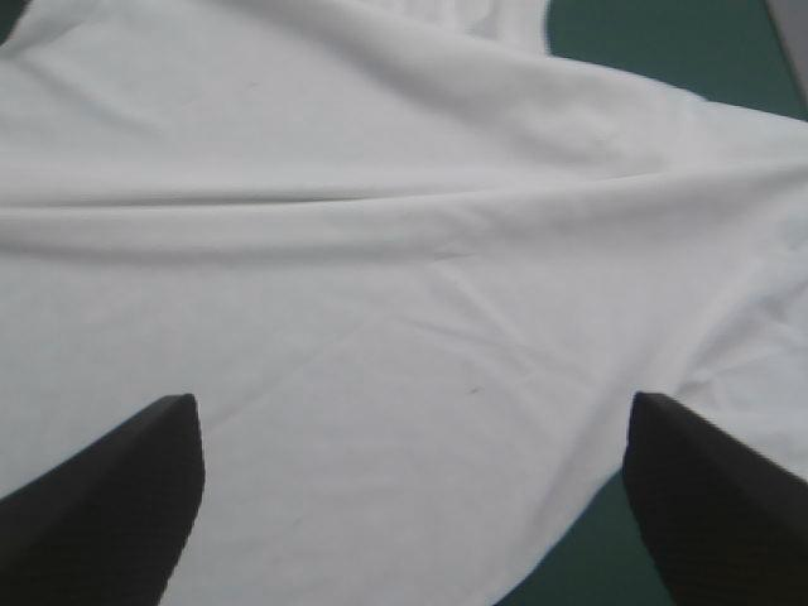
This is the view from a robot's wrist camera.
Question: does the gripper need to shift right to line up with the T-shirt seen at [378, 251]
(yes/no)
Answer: No

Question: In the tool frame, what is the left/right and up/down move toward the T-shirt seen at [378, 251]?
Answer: Left 16 mm; down 39 mm

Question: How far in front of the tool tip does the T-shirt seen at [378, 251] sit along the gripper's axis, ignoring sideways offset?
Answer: 228 mm

